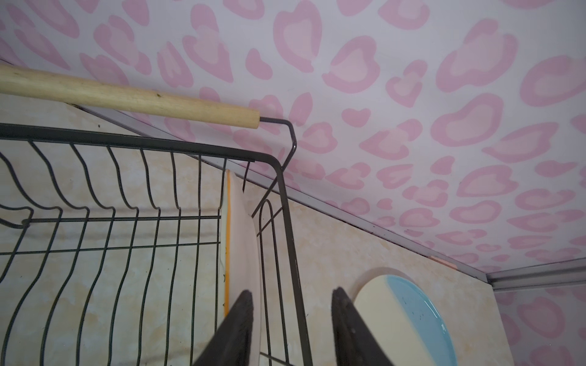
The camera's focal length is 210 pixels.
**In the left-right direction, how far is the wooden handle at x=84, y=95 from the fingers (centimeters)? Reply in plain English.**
Seen from the wrist camera, the wooden handle at x=84, y=95 is offset from the fingertips by 15.1 centimeters to the left.

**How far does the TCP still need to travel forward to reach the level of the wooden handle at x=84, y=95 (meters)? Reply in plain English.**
The forward offset of the wooden handle at x=84, y=95 from the gripper's fingertips along the gripper's axis is 0.103 meters.

